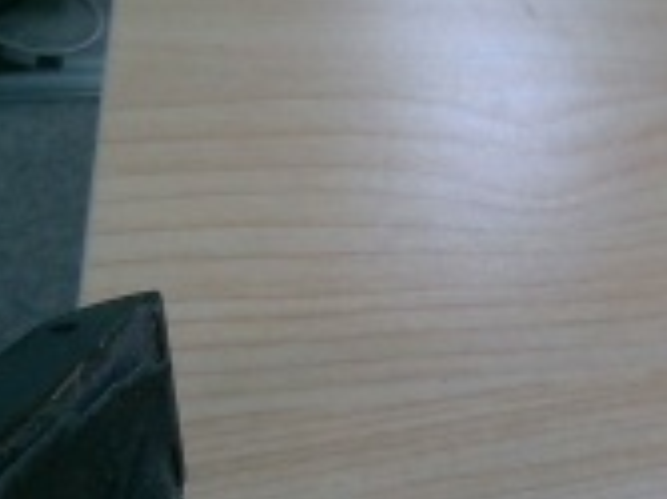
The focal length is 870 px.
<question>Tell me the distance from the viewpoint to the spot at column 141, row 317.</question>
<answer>The distance from the camera to the spot at column 141, row 317 is 0.089 m.</answer>
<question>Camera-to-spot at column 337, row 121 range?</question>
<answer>The z-distance from the camera to the spot at column 337, row 121 is 0.194 m.</answer>
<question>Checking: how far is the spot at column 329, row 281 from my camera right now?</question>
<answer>The distance between the lens and the spot at column 329, row 281 is 0.160 m.</answer>
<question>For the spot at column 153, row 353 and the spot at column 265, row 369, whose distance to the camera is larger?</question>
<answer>Looking at the spot at column 153, row 353 and the spot at column 265, row 369, the one further back is the spot at column 265, row 369.</answer>
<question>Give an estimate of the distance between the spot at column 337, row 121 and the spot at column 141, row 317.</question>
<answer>In the real scene, the spot at column 337, row 121 and the spot at column 141, row 317 are separated by 0.113 m, point to point.</answer>
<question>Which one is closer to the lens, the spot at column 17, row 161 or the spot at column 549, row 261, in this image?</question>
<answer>Weighing the spot at column 17, row 161 against the spot at column 549, row 261 for camera distance, the nearer is the spot at column 549, row 261.</answer>
